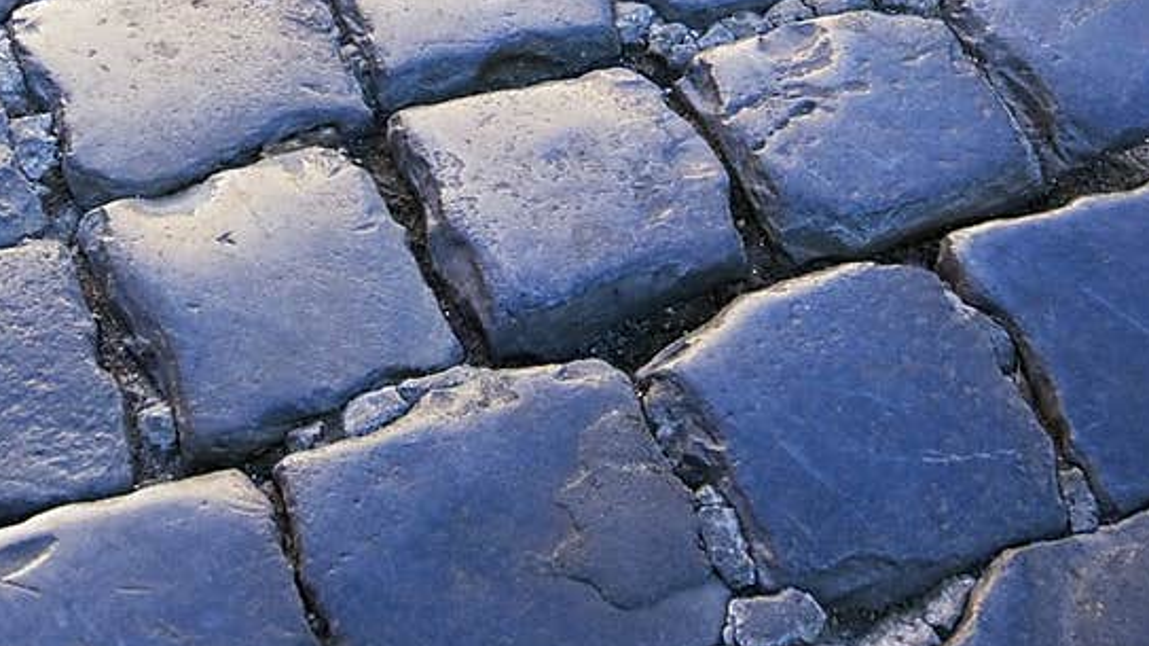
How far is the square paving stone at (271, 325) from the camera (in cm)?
66.4
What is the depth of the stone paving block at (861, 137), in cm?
71.9
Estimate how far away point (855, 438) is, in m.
0.634
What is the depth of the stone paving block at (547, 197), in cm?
69.0
